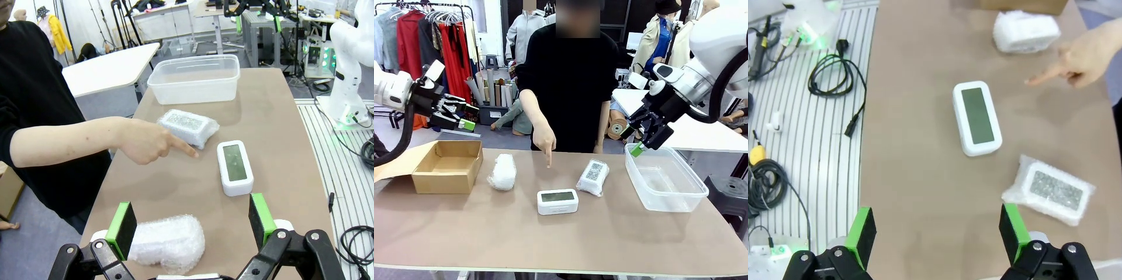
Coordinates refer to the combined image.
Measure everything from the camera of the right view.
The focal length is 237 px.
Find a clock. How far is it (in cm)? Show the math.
Location: (976, 117)
Opposite edges: (969, 82), (984, 154)
Apparent size = √((984 - 969)² + (154 - 82)²) = 74 px
True size ≈ 14.1 cm
Depth = focal length × true size / apparent size = 237 × 14.1 / 74 = 45.2 cm
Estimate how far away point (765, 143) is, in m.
0.608
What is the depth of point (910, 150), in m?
0.461
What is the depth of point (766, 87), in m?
0.653
